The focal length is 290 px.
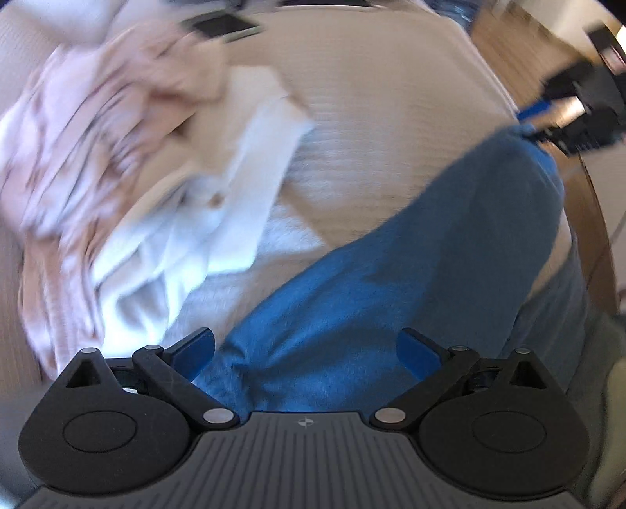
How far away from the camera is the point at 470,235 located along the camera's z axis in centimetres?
20.1

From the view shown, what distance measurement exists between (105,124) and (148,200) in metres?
0.073

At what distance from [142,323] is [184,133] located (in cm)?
13.5

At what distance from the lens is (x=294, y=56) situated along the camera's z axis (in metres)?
0.237

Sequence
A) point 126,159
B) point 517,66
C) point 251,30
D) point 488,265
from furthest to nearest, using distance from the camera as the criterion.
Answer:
point 517,66 > point 251,30 > point 488,265 > point 126,159

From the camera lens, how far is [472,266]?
19.5 centimetres

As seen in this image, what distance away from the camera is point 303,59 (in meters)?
0.236

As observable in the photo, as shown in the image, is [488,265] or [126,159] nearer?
[126,159]

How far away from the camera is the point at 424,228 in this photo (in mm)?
199

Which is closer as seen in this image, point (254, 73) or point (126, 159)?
point (126, 159)

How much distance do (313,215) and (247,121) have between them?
8.6 centimetres

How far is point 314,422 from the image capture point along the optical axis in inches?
2.37

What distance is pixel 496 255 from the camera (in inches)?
7.76

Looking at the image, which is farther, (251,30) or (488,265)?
(251,30)

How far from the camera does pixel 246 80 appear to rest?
0.202 metres

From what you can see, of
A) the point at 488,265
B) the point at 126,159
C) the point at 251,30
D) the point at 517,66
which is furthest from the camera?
the point at 517,66

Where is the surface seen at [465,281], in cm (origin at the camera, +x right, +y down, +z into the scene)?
(11.8, 1.2, 19.3)

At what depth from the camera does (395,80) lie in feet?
0.766

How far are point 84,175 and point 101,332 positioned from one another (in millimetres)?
101

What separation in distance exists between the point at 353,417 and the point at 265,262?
0.142 metres

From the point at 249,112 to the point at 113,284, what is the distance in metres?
0.153

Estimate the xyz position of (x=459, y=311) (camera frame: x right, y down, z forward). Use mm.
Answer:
(111, 34, 188)

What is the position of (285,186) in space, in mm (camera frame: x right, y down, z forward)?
(-14, -56, 205)
